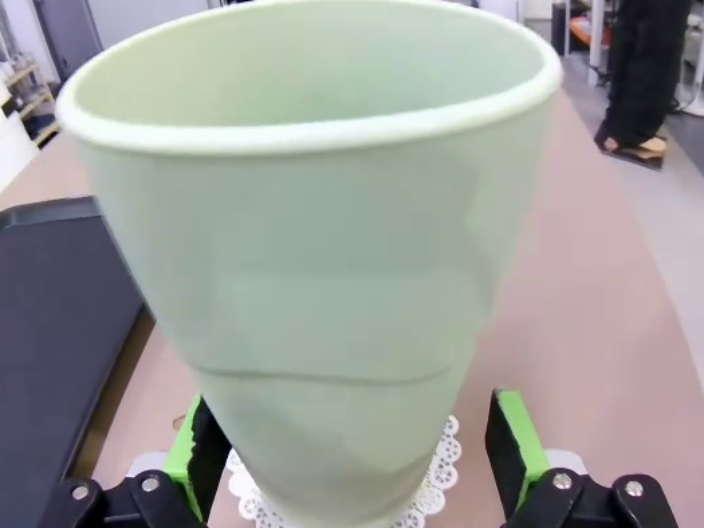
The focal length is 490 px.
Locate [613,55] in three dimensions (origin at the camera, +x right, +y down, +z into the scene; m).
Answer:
(1.127, -0.903, 1.762)

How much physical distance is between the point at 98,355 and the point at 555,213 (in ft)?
0.902

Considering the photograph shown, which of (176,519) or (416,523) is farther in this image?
(416,523)

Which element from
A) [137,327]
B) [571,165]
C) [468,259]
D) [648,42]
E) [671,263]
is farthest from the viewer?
[648,42]

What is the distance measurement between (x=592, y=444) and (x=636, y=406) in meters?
0.028

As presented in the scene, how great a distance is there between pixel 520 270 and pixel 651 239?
5.021 feet

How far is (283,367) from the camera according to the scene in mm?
72

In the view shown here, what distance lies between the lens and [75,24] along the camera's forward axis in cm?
354.8

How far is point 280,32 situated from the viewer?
100 millimetres

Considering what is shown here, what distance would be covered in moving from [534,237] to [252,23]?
0.213 metres

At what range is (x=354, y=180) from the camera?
0.051 meters

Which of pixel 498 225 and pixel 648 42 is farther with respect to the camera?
pixel 648 42

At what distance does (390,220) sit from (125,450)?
0.200 m

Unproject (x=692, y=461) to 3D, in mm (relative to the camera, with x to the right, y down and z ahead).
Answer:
(139, 80, 152)

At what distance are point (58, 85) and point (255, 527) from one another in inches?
200.19

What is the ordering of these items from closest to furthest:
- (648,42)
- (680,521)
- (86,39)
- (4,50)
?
(680,521) < (648,42) < (4,50) < (86,39)

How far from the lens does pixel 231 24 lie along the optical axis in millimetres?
96

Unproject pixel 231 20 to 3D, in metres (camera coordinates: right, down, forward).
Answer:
(-0.026, -0.053, 0.095)

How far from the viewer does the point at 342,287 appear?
0.060 meters

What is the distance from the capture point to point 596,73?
2.342 m

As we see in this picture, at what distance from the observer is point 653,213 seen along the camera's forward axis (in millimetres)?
1543

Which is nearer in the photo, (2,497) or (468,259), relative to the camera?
(468,259)

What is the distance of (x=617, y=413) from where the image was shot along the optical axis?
0.177 meters
